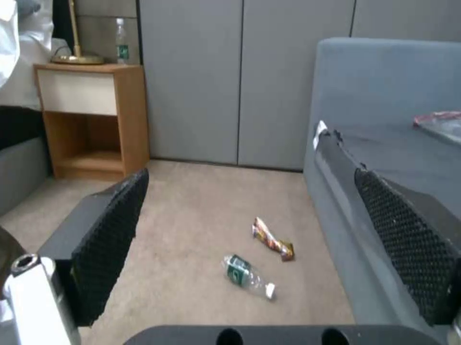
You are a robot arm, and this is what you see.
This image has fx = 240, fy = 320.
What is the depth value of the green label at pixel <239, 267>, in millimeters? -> 700 mm
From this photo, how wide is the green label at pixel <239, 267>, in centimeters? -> 6.1 cm
